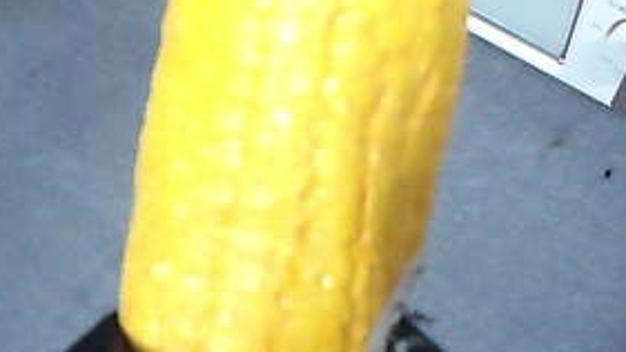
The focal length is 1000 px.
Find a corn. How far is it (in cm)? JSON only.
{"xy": [306, 128], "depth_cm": 10.8}
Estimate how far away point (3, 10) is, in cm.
49.6
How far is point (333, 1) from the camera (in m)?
0.107
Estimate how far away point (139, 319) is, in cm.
11.8
